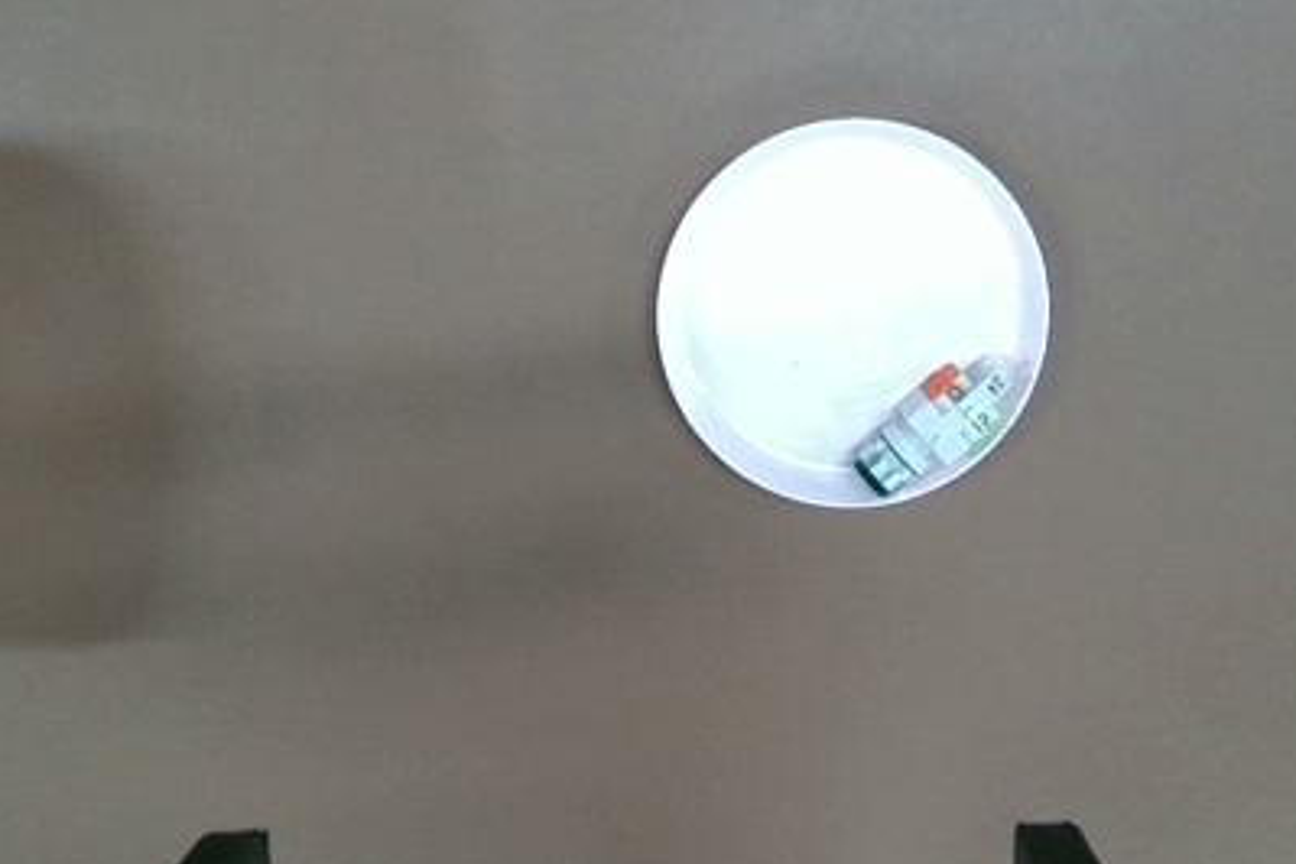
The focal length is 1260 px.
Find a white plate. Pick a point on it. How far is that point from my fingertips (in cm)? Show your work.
Where the fingertips would meet: at (646, 849), depth ≈ 16.4 cm
White plate: at (855, 258), depth ≈ 59.9 cm
Forward = object depth − fingertip depth = 59.9 − 16.4 = 43.5 cm
Right of the fingertips ≈ 7.1 cm
Down from the fingertips ≈ -12.3 cm
Distance = √(forward² + right² + down²) = √(43.5² + 7.1² + (-12.3)²) = 45.8 cm
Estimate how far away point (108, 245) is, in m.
0.607
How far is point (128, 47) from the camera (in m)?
0.589
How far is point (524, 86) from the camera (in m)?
0.591
